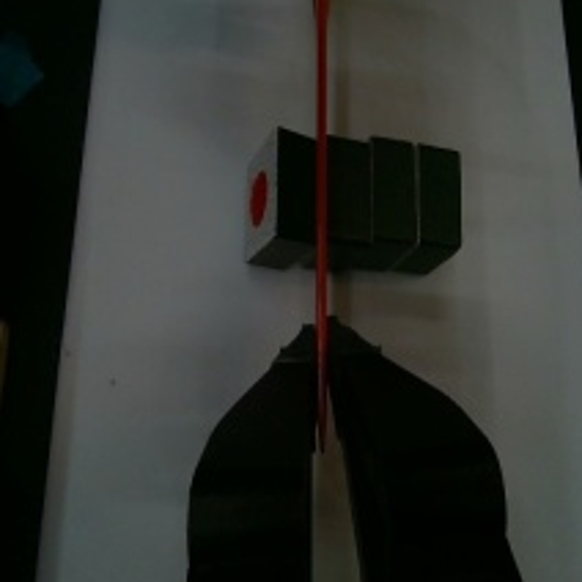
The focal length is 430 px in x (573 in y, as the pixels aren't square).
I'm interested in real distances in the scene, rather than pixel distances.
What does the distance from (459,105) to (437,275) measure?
0.240ft

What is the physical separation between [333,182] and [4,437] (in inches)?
6.41

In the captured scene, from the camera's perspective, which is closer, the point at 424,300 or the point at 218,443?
the point at 218,443

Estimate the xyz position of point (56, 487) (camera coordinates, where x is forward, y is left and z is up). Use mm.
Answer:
(186, 102, -64)

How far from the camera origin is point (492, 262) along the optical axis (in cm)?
21.8

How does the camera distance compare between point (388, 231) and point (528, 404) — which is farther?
point (528, 404)

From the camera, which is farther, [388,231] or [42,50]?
[42,50]

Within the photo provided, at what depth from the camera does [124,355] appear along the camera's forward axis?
195 millimetres

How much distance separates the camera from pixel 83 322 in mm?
195

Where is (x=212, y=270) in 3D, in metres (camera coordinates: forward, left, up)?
(0.203, 0.037, 0.007)

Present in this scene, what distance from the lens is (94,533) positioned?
0.185 metres

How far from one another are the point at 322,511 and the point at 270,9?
7.46 inches

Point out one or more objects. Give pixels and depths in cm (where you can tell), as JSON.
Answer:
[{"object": "knife", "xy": [322, 97]}, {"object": "roll", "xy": [396, 199], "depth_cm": 17.4}]

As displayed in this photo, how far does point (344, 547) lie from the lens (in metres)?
0.189

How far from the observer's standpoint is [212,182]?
208 mm

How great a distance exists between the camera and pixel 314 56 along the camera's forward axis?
221 mm

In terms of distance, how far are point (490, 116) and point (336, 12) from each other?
94 mm

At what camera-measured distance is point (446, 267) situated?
21.5 centimetres
